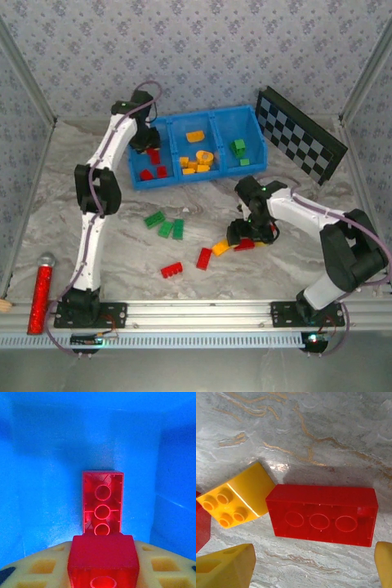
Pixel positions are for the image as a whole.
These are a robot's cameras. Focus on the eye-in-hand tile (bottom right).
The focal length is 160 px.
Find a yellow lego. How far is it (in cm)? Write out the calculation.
Position in the image: (237, 497)
Edge pixels: (228, 480), (251, 520)
Span in the image = √((251 - 228)² + (520 - 480)²) = 46 px
True span ≈ 3.2 cm
Distance from the camera = focal length × true span / span in the image = 160 × 3.2 / 46 = 11.1 cm
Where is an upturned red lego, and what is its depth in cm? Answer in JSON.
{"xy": [323, 514], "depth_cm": 9.4}
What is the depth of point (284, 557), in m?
0.161
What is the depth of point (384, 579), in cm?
8.3
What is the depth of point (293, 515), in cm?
10.1
